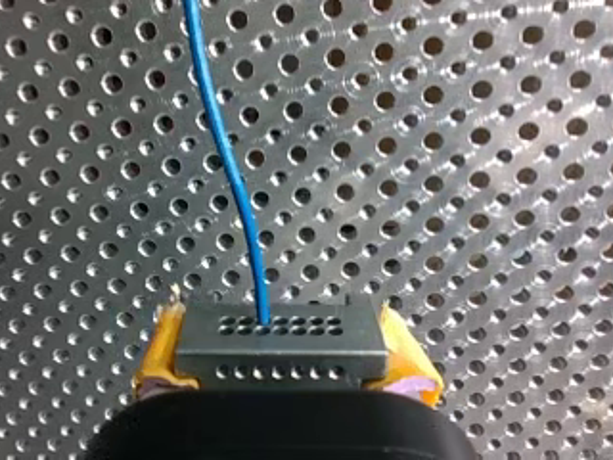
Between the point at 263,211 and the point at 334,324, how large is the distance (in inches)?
6.48

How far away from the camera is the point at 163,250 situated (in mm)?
284

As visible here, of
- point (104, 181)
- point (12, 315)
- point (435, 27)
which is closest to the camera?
point (435, 27)

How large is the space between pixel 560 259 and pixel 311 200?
12.1 cm

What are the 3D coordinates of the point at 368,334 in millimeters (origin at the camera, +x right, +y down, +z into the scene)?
(12, 20, 113)

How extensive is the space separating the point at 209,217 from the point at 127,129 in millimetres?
56

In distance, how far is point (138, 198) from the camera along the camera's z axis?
27.5cm

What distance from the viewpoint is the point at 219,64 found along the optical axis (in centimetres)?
25.2

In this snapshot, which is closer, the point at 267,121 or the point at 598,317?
the point at 267,121

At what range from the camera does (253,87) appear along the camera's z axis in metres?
0.256

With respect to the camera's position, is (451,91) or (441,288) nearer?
(451,91)

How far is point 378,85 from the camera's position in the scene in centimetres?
25.4

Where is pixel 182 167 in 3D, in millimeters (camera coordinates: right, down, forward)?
(-58, -29, 269)

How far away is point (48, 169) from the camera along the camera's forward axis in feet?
0.894

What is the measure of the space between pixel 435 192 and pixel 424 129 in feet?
0.099

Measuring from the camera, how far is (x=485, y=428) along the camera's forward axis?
0.316 m

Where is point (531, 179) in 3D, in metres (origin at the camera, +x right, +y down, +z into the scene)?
(0.102, -0.023, 0.270)

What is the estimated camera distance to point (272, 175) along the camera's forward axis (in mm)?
271

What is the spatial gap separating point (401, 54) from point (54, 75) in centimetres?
15.4

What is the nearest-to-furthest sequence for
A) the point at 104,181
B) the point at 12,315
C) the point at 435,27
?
the point at 435,27 → the point at 104,181 → the point at 12,315

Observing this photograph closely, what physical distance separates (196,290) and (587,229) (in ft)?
0.622

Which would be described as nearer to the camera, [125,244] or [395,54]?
[395,54]

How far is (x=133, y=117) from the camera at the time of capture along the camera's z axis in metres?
0.262
